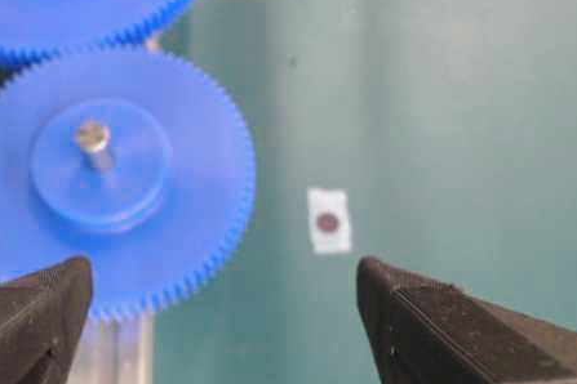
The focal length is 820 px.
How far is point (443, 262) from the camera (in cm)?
37.7
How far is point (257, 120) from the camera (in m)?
0.405
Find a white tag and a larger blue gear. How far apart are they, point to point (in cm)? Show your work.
White tag: at (331, 227), depth ≈ 38.4 cm
Larger blue gear: at (14, 4), depth ≈ 37.0 cm
Difference across the image ≈ 17.5 cm
Depth difference = 38.4 − 37.0 = 1.4 cm
Straight-line distance = √(difference across the image² + depth difference²) = √(17.5² + 1.4²) = 17.6 cm
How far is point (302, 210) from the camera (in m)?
0.387
